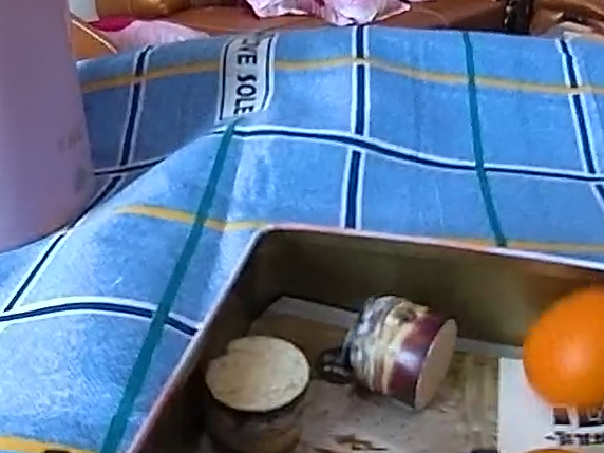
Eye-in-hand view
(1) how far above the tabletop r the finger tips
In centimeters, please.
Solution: The drop is 6.0 cm.
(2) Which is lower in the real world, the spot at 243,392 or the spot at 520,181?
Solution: The spot at 520,181 is lower.
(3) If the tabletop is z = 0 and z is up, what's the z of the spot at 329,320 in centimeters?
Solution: It's 0.0 cm up.
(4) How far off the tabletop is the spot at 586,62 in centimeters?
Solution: Its height is 5.3 cm.
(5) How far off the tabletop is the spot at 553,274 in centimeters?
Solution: Its height is 3.8 cm.
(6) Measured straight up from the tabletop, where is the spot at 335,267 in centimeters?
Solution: It's 2.4 cm up.
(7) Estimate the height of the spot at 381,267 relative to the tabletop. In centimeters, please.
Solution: It's 2.9 cm up.
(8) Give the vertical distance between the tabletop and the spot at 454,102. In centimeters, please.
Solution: Its height is 2.5 cm.
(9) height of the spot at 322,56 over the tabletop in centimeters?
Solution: Its height is 4.6 cm.
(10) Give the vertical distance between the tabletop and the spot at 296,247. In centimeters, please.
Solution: It's 3.1 cm up.
